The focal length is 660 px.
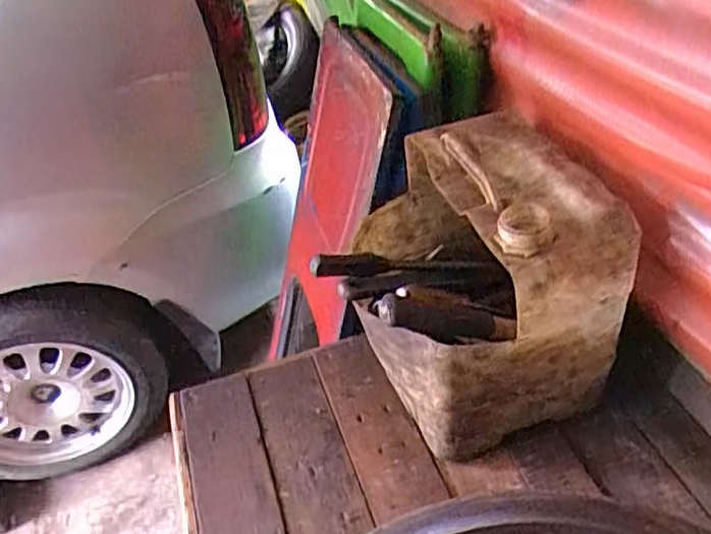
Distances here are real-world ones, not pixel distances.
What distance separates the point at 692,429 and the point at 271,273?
1.077 meters

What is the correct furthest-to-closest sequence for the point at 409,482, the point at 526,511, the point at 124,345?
the point at 124,345
the point at 409,482
the point at 526,511

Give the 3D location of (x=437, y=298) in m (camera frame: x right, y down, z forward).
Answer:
(0.093, 0.035, 0.753)

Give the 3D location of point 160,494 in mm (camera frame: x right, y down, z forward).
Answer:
(-470, 548, 1600)

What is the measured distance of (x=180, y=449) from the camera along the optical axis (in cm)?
85.4

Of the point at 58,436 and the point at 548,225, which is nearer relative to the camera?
the point at 548,225

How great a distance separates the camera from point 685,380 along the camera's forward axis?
2.580 feet

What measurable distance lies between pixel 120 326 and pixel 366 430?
0.840 meters

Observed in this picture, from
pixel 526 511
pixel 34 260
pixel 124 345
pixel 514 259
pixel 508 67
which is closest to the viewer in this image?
pixel 526 511

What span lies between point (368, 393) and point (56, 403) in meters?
0.994

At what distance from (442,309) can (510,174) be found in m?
0.172

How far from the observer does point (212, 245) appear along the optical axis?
61.37 inches

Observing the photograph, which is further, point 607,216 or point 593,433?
point 593,433

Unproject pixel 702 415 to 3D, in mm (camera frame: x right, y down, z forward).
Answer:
(406, 173, 777)

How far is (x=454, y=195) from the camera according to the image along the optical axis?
30.53 inches

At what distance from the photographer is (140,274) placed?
146.6 cm

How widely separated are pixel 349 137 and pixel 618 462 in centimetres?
59.7

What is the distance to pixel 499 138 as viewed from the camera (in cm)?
80.8

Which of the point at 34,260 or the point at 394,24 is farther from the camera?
the point at 34,260

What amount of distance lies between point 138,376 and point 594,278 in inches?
47.70

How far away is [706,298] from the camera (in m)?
0.679

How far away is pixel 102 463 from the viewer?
1659mm

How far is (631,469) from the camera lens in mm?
785
